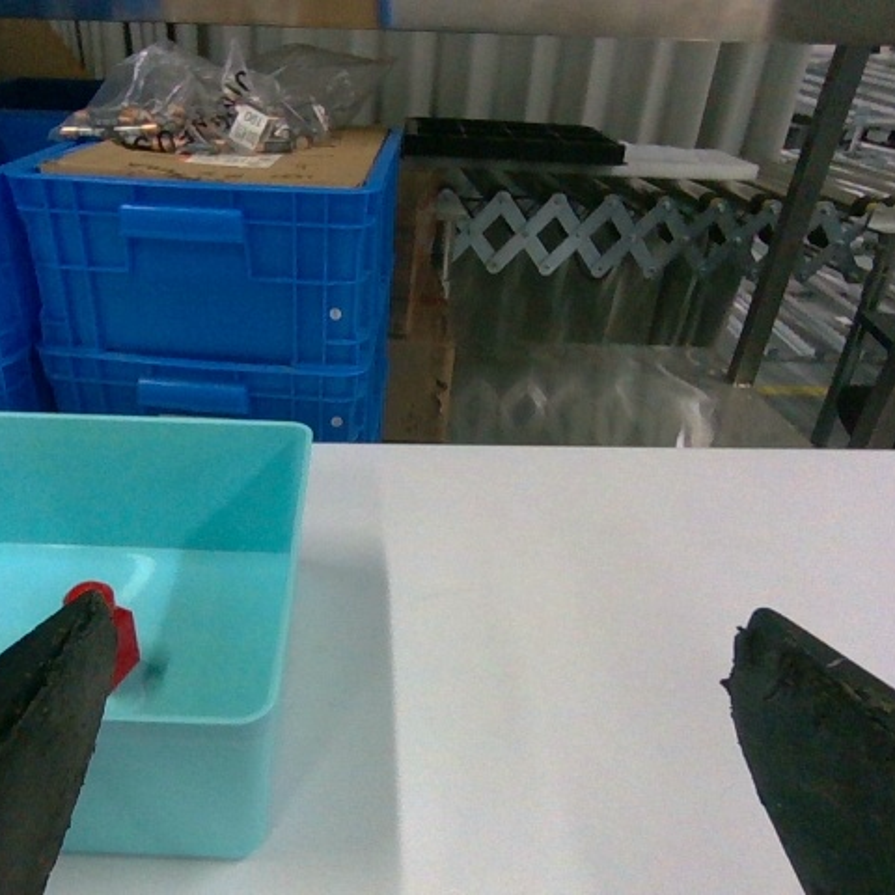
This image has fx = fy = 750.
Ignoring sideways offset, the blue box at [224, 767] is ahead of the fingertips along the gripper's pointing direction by 0.11 m.
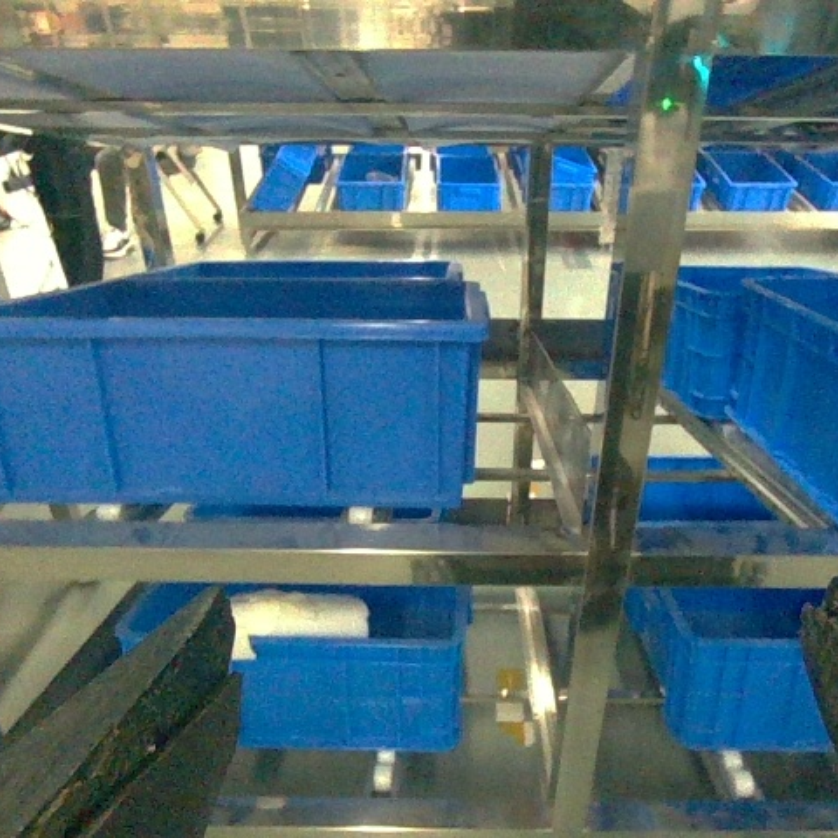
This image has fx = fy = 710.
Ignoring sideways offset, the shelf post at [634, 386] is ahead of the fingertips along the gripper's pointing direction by 0.37 m.
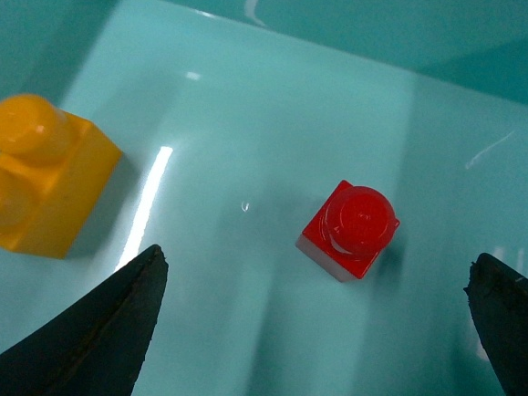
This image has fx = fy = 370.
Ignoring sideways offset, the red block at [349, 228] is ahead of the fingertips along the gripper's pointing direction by 0.03 m.
